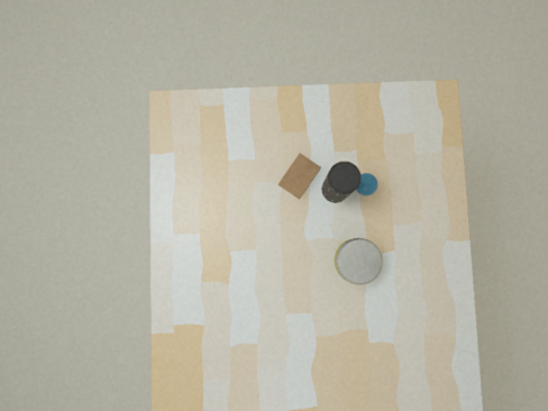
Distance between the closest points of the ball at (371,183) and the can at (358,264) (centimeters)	7.9
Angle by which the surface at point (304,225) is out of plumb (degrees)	90
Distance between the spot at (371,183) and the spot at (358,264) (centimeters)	14.8
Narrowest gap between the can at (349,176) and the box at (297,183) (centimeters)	1.9
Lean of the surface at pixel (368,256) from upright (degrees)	90
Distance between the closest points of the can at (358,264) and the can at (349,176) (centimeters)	7.2
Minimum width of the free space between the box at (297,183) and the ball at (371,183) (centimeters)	6.8
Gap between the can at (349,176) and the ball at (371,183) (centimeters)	0.8
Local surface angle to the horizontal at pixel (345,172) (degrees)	0
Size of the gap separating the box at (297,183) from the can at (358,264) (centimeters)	11.5
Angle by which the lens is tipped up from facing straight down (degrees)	7
